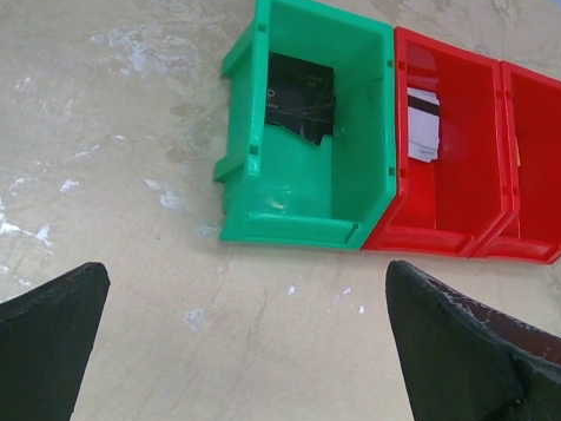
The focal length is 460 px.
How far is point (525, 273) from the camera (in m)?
0.50
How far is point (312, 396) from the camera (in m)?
0.38
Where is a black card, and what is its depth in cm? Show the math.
Position in the image: (299, 98)
Opposite edges: (298, 135), (303, 60)
Apparent size = sqrt((303 - 298)^2 + (135 - 60)^2) = 75 px
Physical size: about 6.8 cm
Distance = focal length * physical size / apparent size = 460 * 6.8 / 75 = 41.7 cm
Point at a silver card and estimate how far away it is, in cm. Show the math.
Position in the image: (423, 125)
Opposite edges: (423, 90), (423, 162)
Apparent size = 162 - 90 = 72 px
Physical size: about 7.4 cm
Distance = focal length * physical size / apparent size = 460 * 7.4 / 72 = 47.3 cm
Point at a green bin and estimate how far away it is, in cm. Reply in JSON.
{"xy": [288, 219], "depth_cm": 34.0}
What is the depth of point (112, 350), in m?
0.32
